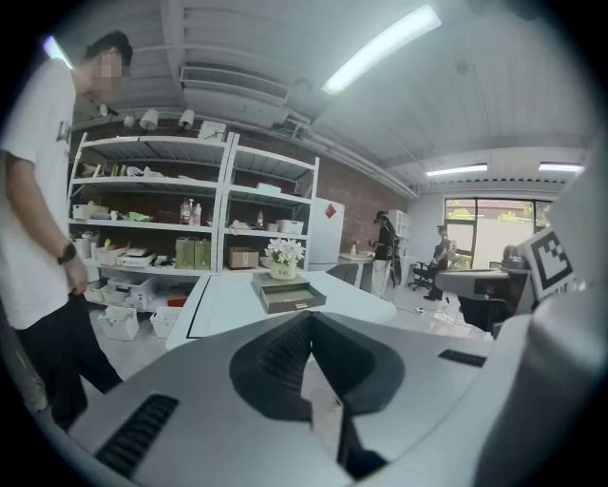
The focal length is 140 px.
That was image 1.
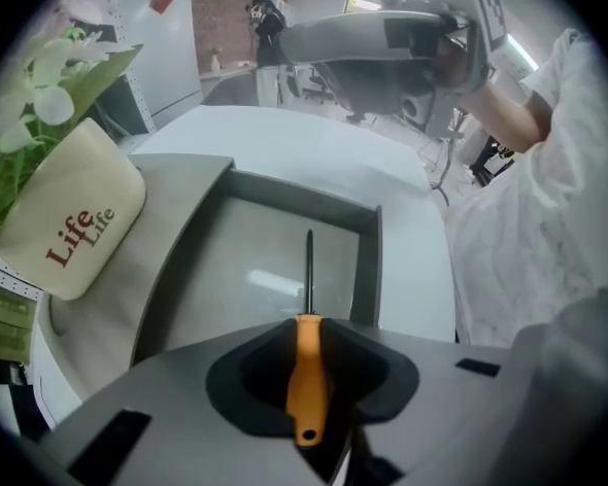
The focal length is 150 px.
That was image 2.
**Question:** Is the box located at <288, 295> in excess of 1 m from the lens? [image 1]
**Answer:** Nope

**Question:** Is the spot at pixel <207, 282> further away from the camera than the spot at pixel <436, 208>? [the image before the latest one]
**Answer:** Nope

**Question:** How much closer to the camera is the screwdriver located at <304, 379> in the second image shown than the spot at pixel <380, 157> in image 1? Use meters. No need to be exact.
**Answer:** 2.6

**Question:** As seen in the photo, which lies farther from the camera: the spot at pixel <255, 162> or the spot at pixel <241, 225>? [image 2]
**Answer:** spot at pixel <255, 162>

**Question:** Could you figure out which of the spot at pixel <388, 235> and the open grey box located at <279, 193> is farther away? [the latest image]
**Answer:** spot at pixel <388, 235>

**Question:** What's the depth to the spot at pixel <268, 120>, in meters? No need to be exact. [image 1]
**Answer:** 1.6

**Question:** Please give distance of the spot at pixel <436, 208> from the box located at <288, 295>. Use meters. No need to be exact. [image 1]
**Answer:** 4.7

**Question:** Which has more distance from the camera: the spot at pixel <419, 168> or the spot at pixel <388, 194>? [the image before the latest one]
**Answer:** spot at pixel <388, 194>

